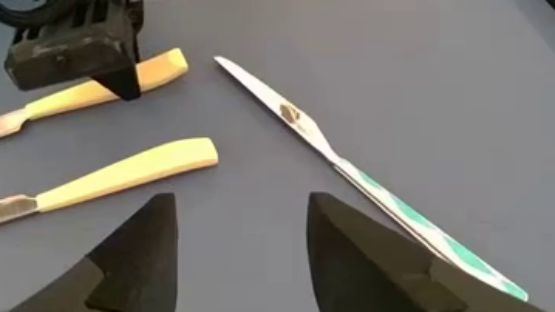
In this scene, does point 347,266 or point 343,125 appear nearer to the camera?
point 347,266

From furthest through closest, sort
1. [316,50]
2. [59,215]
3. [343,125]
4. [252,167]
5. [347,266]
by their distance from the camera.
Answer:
[316,50]
[343,125]
[252,167]
[59,215]
[347,266]

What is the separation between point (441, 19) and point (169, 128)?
0.225 m

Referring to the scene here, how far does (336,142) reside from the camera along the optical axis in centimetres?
33.0

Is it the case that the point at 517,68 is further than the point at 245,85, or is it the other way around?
the point at 517,68

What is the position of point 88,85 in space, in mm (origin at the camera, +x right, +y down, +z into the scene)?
(-124, -46, 317)

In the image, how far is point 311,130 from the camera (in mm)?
328

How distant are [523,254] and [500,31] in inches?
6.92

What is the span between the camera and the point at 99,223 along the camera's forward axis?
0.913 feet

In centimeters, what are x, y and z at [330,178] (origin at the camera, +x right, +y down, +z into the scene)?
(3.1, 1.3, 31.5)

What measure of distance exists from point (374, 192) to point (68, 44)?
0.630 ft

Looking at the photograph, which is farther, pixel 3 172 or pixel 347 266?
pixel 3 172

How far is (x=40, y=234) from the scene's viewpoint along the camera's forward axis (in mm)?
270

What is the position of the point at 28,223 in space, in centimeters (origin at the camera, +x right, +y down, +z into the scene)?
(-14.3, 3.9, 27.2)

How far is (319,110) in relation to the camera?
34.1 centimetres

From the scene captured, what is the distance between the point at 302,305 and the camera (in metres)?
0.273

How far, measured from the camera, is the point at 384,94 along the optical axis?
35.5cm

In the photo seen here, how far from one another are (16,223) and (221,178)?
0.123 m

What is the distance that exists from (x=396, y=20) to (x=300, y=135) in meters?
0.133

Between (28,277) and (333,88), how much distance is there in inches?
8.88

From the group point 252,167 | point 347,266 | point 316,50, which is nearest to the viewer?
point 347,266

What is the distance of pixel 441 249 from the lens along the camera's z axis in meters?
0.297

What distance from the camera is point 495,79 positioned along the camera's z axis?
0.374 metres
